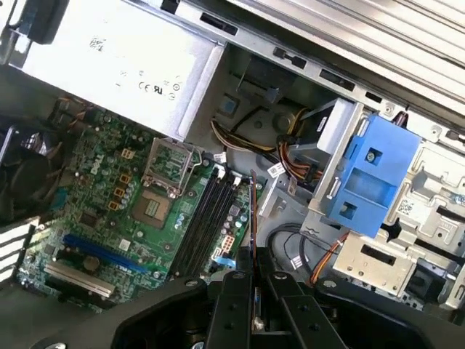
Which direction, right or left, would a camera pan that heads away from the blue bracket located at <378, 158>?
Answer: Left
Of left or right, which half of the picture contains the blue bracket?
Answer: Right
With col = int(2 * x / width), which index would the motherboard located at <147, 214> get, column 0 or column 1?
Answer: Column 0
